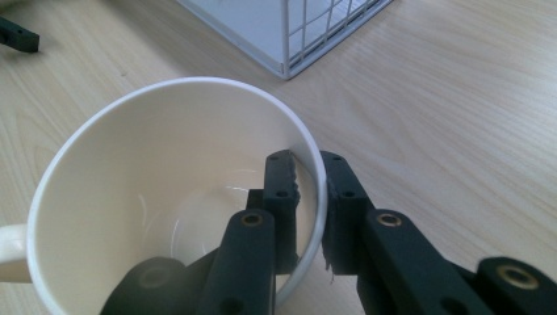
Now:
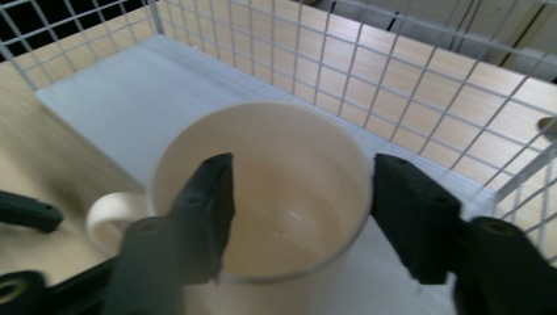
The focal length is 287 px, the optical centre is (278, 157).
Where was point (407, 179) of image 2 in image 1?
on the gripper
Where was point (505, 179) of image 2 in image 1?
out of view
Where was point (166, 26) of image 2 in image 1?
out of view
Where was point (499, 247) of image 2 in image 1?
on the gripper
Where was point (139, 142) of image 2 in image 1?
out of view
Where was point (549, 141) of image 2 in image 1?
out of view
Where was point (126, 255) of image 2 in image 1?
on the gripper
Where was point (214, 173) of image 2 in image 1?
on the gripper
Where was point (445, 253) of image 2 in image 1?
on the gripper
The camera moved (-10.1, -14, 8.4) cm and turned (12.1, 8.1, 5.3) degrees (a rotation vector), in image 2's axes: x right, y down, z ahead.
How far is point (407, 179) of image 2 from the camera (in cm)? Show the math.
In image 1: it moves with the camera, so can't triangulate
Estimated depth ≈ 8.2 cm
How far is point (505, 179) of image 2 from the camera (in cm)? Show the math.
In image 1: out of view, so can't triangulate
Estimated depth ≈ 23.6 cm
